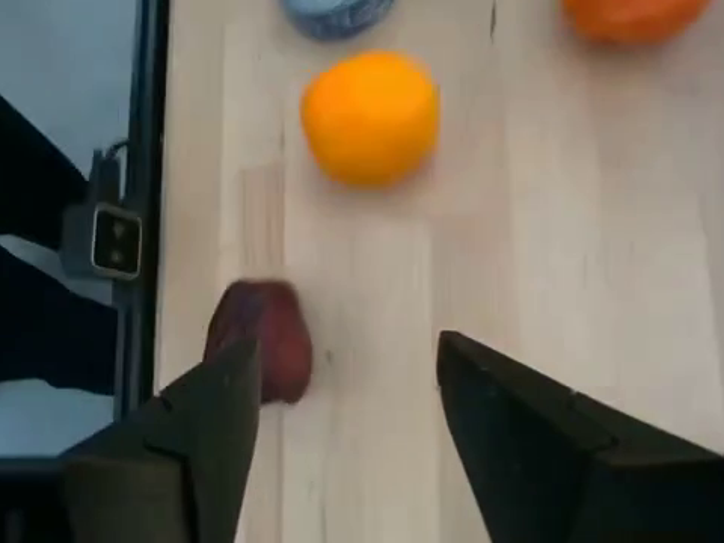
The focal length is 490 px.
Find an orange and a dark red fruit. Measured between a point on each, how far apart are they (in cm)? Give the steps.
Orange: at (368, 104), depth ≈ 25.3 cm
Dark red fruit: at (258, 308), depth ≈ 27.2 cm
Difference across the image ≈ 12.2 cm
Depth difference = 27.2 - 25.3 = 1.9 cm
Total distance = √(difference across the image² + depth difference²) = √(12.2² + 1.9²) = 12.3 cm
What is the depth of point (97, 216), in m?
0.30
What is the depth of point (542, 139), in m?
0.29
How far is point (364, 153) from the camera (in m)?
0.26
